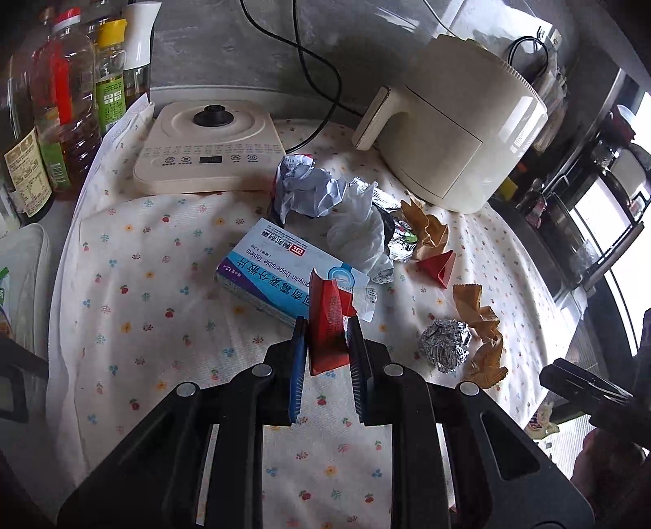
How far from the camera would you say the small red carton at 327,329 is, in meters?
~0.109 meters.
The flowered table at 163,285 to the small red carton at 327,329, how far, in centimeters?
~13.8 centimeters.
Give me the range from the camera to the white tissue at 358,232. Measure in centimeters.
~21.6 centimeters.
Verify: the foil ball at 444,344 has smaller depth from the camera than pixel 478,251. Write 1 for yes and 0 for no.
1
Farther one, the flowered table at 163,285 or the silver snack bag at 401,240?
The silver snack bag.
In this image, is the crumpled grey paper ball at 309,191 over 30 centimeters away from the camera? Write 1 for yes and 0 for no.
0
